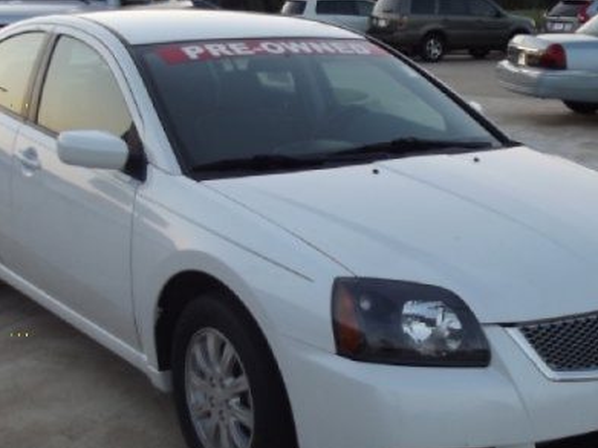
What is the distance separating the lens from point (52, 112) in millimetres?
4541

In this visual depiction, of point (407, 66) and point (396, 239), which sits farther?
point (407, 66)

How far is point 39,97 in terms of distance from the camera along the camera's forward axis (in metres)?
4.67

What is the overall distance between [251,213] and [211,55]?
1.12 meters

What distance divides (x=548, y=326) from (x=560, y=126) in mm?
10119

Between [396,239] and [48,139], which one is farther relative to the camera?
[48,139]

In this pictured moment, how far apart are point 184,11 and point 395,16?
2007cm

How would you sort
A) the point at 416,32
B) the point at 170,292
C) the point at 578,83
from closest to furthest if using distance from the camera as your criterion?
the point at 170,292 < the point at 578,83 < the point at 416,32

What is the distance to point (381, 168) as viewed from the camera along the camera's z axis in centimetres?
388

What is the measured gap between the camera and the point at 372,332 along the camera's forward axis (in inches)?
116

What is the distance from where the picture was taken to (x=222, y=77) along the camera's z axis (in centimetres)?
418

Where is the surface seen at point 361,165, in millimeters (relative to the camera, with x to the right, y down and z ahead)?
(238, -219, 3906)

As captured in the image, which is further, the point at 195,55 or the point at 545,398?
the point at 195,55

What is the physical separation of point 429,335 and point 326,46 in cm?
201

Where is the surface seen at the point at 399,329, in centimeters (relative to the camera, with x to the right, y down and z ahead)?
(29, 30, 296)

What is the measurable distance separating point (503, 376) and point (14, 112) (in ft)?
9.45

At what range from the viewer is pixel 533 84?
12443 mm

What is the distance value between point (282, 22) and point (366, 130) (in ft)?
2.94

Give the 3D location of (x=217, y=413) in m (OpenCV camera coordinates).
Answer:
(-0.27, 0.64, 3.49)

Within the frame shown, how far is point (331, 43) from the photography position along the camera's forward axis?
4671 millimetres

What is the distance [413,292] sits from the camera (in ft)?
9.85

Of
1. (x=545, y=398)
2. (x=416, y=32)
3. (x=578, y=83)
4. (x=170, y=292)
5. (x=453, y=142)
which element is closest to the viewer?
(x=545, y=398)

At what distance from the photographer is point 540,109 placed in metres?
14.6
